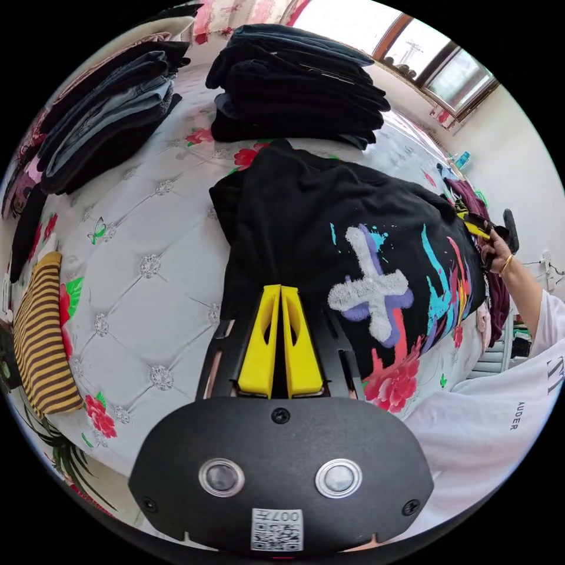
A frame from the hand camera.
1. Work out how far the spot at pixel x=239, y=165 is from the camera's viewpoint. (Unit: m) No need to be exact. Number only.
0.21
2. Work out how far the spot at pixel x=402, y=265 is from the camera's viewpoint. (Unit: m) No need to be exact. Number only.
0.16
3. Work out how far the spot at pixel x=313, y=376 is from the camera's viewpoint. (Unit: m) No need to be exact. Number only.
0.06
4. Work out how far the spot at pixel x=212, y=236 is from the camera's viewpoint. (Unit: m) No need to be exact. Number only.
0.18
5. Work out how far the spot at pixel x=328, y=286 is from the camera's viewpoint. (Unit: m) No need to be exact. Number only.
0.16
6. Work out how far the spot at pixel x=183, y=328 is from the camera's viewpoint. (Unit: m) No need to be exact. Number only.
0.15
